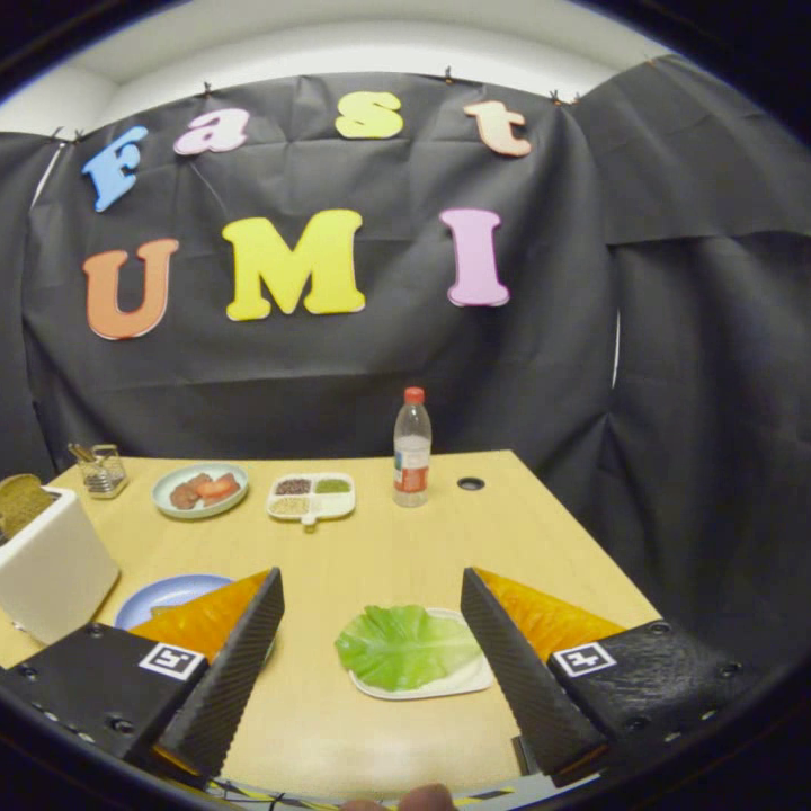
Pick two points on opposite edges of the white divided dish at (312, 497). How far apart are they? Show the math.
Actual size ≈ 16.8 cm
Opposite edges: (265, 501), (357, 497)
Size in pixels = √((357 − 265)² + (501 − 497)²) = 92 px
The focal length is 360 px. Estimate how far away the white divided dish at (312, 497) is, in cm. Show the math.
Distance = focal length × actual size ÷ size in pixels = 360 × 16.8 ÷ 92 = 65.7 cm
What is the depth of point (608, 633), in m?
0.073
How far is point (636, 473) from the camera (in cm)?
81.9
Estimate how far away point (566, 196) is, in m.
0.781
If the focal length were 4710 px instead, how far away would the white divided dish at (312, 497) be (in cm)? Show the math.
Distance = focal length × actual size ÷ size in pixels = 4710 × 16.8 ÷ 92 = 860.1 cm
